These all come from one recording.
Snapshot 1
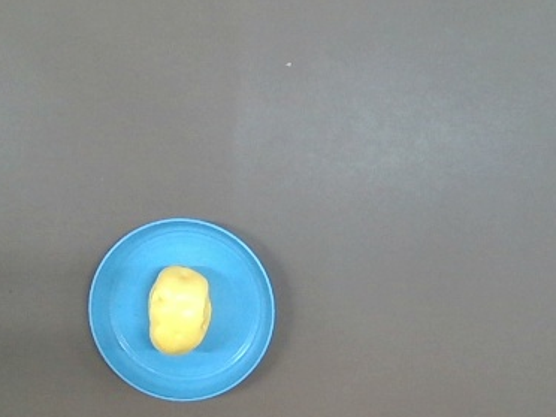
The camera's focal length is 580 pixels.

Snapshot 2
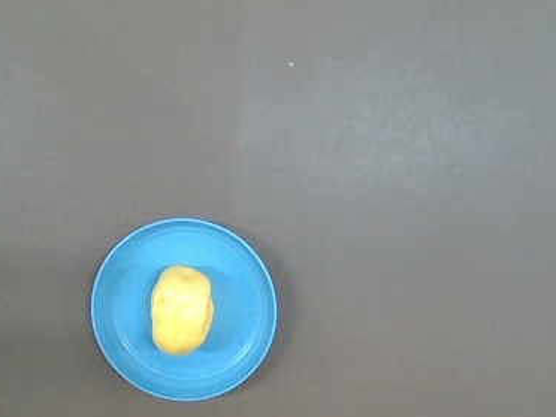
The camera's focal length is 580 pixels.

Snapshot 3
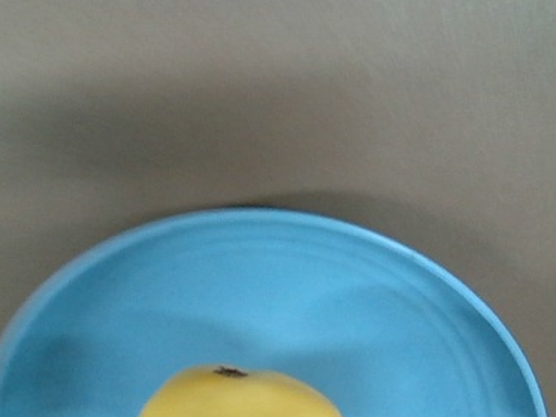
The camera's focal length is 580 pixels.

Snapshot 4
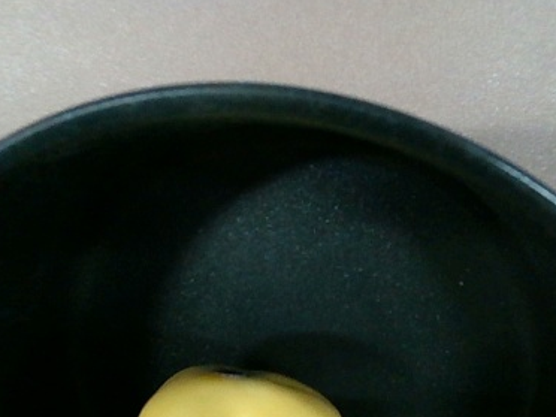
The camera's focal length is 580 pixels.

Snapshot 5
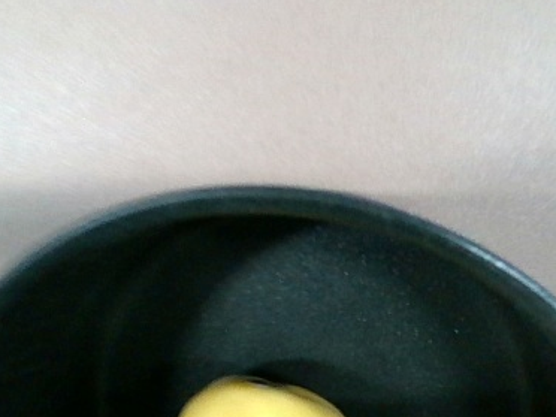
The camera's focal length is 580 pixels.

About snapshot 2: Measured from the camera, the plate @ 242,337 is 624mm away.
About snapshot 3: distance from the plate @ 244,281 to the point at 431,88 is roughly 86mm
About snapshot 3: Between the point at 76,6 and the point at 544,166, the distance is 156mm.
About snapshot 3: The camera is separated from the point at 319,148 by 190mm.
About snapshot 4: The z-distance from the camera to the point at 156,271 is 183mm.
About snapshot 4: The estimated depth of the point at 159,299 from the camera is 185mm.
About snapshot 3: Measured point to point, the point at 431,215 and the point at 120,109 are 108mm apart.
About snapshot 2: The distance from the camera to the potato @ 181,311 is 573mm.
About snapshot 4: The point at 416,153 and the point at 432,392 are 112mm apart.
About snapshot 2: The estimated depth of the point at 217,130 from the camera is 626mm.
